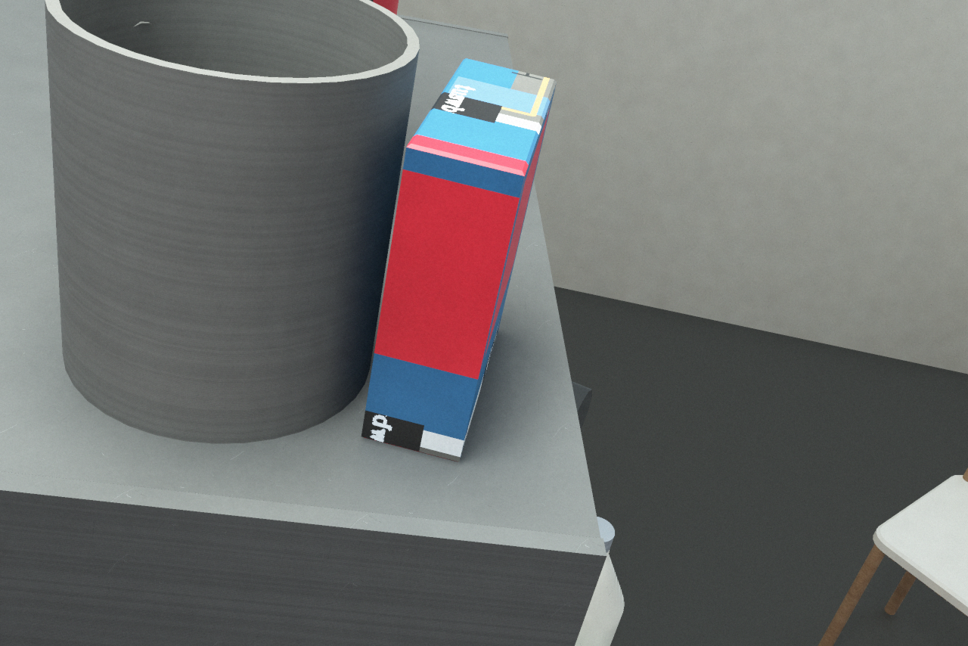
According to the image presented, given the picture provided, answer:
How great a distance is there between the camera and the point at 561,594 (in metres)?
0.256

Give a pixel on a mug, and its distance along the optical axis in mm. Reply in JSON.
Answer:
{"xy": [224, 205], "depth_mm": 220}

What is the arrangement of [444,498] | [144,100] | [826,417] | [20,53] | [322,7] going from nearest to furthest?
[144,100] → [444,498] → [322,7] → [20,53] → [826,417]

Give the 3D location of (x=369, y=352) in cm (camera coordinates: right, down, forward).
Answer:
(-3.3, 0.8, 28.3)

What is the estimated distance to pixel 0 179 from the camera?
1.147ft

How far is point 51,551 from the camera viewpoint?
9.47 inches

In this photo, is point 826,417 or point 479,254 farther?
point 826,417

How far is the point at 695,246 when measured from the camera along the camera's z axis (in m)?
3.525

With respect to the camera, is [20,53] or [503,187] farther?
[20,53]

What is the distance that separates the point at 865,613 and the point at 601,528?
2008mm

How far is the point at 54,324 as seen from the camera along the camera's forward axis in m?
0.286

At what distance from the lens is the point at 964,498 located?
2.248m

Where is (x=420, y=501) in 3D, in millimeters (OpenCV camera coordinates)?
(-16, 46, 253)

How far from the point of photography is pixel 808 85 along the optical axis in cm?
318.8

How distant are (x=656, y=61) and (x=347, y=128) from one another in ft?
10.282

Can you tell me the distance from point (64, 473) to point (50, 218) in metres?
0.129

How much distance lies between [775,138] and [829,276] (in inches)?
22.76

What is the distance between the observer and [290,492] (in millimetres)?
247
